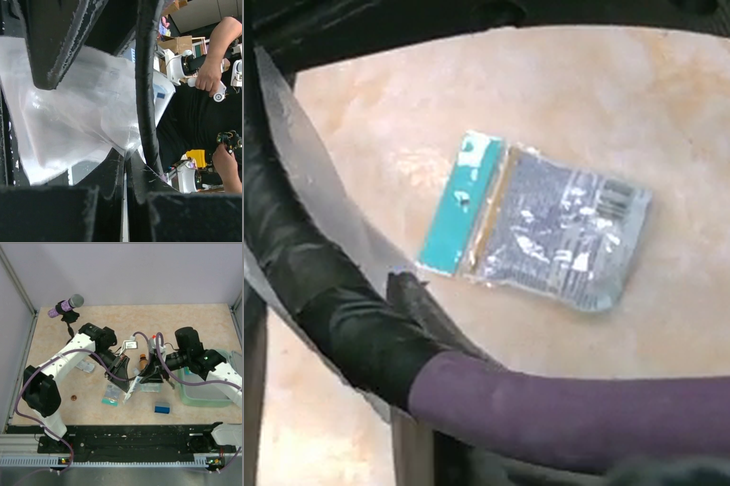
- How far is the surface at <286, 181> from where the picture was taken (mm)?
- Somewhere near 111 mm.
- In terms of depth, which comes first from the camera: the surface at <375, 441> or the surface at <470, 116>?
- The surface at <375, 441> is in front.
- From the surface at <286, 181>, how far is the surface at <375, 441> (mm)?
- My estimate is 291 mm.
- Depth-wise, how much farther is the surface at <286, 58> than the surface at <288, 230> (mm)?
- I'd say 40 mm.
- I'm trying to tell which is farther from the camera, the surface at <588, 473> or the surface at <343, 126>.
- Looks like the surface at <343, 126>.
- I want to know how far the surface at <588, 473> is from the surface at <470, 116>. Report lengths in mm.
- Best guess: 384 mm.
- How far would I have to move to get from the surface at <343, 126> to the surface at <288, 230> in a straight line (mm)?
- Straight line: 348 mm.
